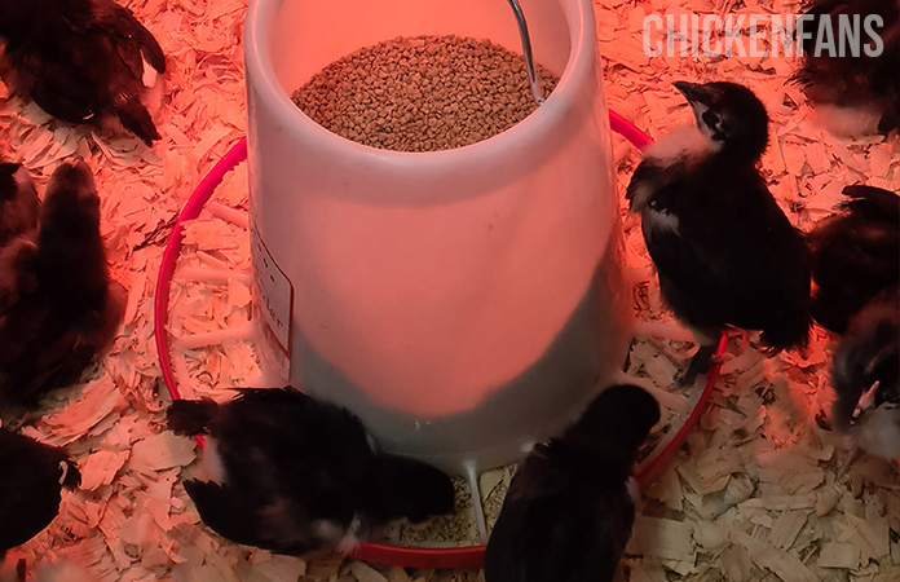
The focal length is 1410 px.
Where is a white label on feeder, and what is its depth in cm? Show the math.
Position in the image: (272, 296)
Edge pixels: (254, 228), (286, 362)
Size in pixels = √((286 − 254)² + (362 − 228)²) = 138 px
Real size ≈ 7.9 cm
Distance from the camera = focal length × real size ÷ size in pixels = 1410 × 7.9 ÷ 138 = 80.7 cm
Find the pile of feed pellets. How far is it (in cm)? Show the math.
Position in the image: (422, 92)
Edge pixels: (295, 100), (556, 82)
Size in pixels = √((556 − 295)² + (100 − 82)²) = 262 px
Real size ≈ 15.5 cm
Distance from the camera = focal length × real size ÷ size in pixels = 1410 × 15.5 ÷ 262 = 83.4 cm
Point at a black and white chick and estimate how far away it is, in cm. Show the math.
Position in the image: (722, 226)
Edge pixels: (688, 84), (771, 348)
Size in pixels = √((771 − 688)² + (348 − 84)²) = 277 px
Real size ≈ 16.1 cm
Distance from the camera = focal length × real size ÷ size in pixels = 1410 × 16.1 ÷ 277 = 82.0 cm
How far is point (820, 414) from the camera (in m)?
0.882
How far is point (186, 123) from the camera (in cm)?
103.5
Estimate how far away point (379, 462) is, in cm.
80.1
